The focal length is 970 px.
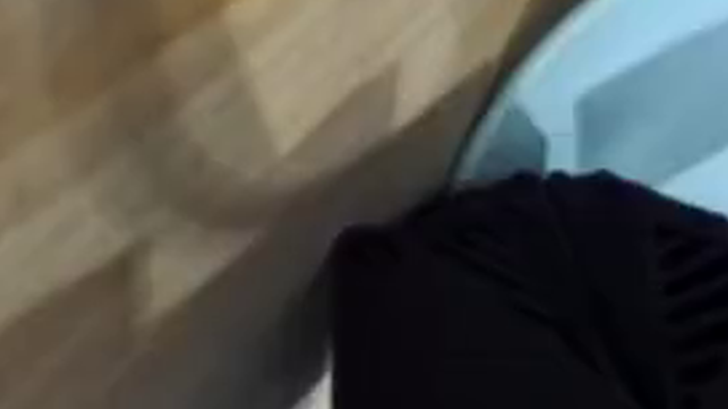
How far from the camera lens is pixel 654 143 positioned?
216 mm

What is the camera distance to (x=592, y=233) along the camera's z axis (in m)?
0.163

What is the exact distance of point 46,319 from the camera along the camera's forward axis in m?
0.096

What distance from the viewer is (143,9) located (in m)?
0.086

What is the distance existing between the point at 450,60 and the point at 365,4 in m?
0.042

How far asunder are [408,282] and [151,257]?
0.174 ft

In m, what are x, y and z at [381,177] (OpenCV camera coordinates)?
(0.003, -0.005, 0.160)

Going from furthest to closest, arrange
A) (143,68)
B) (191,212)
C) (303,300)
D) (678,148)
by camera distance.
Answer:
1. (678,148)
2. (303,300)
3. (191,212)
4. (143,68)

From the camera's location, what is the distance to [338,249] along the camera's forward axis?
0.472 feet

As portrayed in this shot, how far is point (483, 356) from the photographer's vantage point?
13.8cm

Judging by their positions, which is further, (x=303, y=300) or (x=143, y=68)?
(x=303, y=300)

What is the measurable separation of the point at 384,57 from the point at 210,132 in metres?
0.040

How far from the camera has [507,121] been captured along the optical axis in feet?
0.654

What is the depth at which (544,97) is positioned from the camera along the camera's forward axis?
0.197 m

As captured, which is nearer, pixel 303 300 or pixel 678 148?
pixel 303 300

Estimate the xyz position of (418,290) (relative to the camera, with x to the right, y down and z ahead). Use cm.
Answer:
(0.8, 1.3, 15.0)

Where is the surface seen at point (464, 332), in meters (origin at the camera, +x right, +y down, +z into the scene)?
(0.014, 0.018, 0.141)

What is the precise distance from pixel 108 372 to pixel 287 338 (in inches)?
1.90

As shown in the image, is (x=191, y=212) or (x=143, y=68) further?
(x=191, y=212)

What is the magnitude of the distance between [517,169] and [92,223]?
0.118 meters

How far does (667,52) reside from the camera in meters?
0.204

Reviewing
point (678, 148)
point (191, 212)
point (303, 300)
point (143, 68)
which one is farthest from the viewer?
point (678, 148)
